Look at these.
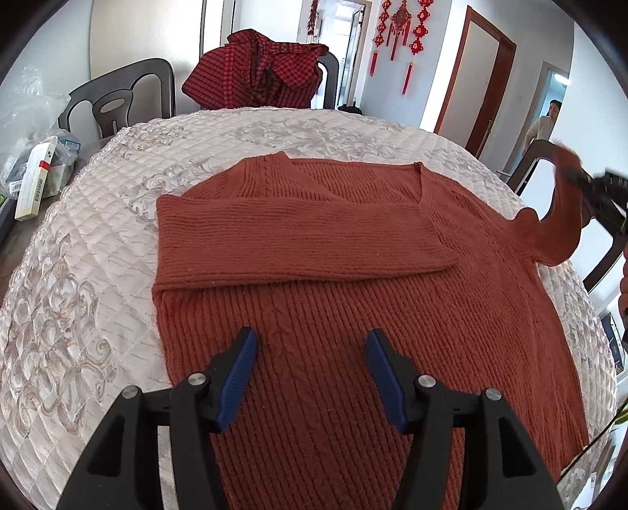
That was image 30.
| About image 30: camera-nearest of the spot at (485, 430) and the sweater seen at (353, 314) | spot at (485, 430) |
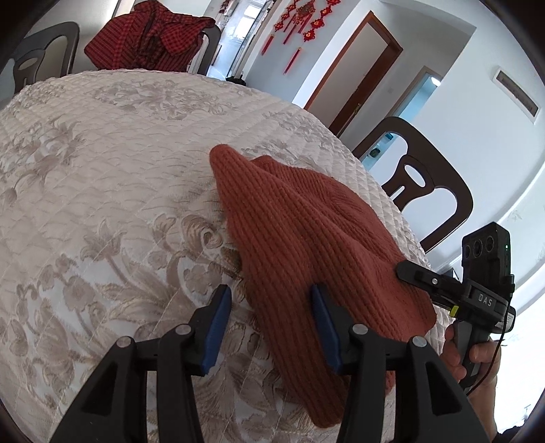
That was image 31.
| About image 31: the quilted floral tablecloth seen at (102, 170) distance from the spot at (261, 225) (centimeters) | 15 |
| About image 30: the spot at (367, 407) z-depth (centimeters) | 10 |
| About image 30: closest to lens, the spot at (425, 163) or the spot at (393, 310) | spot at (393, 310) |
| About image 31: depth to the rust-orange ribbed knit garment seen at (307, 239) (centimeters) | 13 |
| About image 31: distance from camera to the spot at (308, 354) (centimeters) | 10 |
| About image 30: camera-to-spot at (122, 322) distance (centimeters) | 12 |
